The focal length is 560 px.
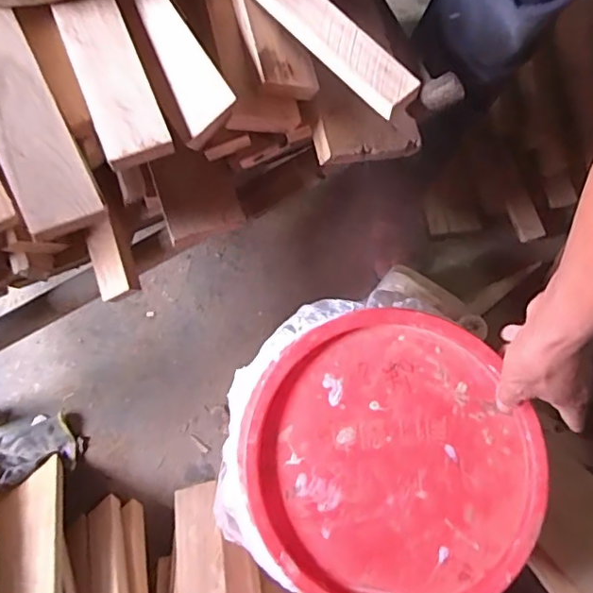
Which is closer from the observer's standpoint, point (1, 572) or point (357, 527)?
point (357, 527)

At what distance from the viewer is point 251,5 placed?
457 mm

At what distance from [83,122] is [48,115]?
0.083 feet

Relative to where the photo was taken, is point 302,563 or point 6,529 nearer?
point 302,563

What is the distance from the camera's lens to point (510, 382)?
489 millimetres

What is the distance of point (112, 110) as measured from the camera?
41.5 centimetres

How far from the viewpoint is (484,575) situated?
1.808 feet

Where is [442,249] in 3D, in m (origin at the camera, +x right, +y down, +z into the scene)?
(0.278, -0.091, 1.059)

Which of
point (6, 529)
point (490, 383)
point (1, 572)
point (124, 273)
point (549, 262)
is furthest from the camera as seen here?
point (549, 262)

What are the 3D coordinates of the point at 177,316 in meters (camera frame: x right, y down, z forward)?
(-0.212, 0.034, 0.999)

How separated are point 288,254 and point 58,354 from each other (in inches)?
17.18

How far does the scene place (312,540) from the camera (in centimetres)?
56.1

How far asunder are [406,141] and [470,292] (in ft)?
1.923

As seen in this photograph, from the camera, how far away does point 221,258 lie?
101.0 cm

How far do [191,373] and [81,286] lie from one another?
0.436m

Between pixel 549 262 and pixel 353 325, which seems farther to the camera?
pixel 549 262

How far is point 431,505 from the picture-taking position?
0.568m

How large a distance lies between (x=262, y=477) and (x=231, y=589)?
0.830 ft

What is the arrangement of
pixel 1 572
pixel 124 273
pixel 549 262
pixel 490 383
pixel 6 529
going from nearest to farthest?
pixel 124 273
pixel 490 383
pixel 1 572
pixel 6 529
pixel 549 262

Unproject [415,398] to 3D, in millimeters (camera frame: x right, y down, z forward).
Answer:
(124, 106, 595)

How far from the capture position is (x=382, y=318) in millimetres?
588

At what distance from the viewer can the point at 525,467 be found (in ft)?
1.857

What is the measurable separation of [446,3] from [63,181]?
433mm
